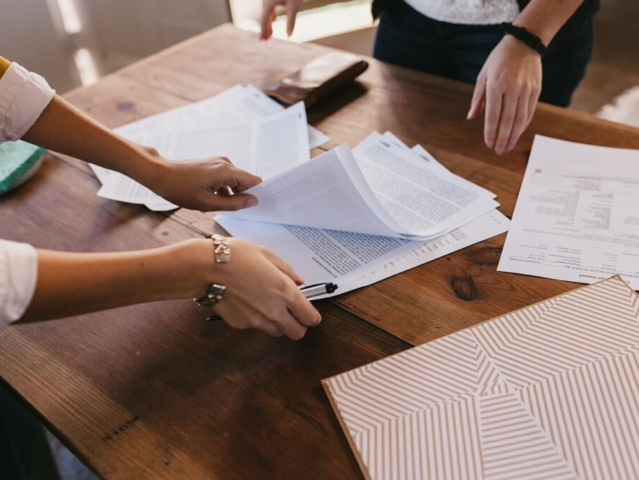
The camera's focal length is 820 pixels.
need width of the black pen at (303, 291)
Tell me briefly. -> The black pen at (303, 291) measures 1.0 cm across.
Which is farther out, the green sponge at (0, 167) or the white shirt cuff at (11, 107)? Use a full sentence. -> Of the green sponge at (0, 167) and the white shirt cuff at (11, 107), the more distant from the viewpoint is the green sponge.
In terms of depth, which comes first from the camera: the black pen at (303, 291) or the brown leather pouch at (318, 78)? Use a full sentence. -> Measured from the camera, the closer of the black pen at (303, 291) and the brown leather pouch at (318, 78) is the black pen.
